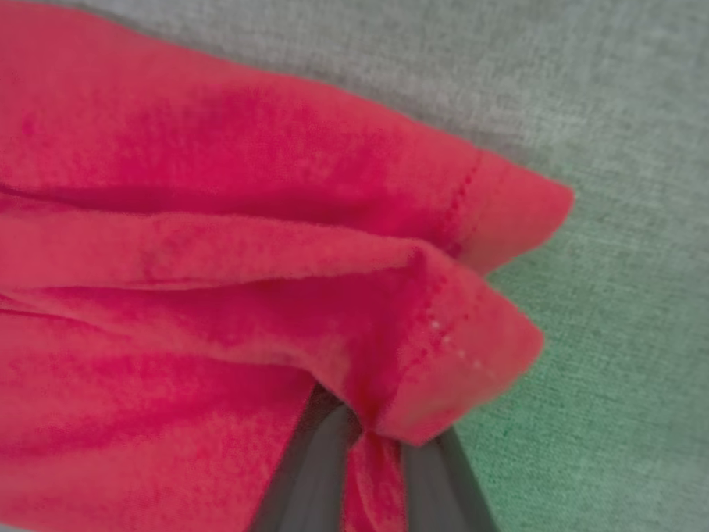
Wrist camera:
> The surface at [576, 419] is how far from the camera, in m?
The surface at [576, 419] appears at a camera distance of 0.089 metres.
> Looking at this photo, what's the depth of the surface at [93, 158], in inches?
The z-distance from the camera to the surface at [93, 158] is 3.4 inches.
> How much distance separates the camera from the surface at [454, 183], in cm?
The camera is separated from the surface at [454, 183] by 7.5 centimetres.
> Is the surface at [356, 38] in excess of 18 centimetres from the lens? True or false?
False.
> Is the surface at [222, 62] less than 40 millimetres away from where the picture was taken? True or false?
False.
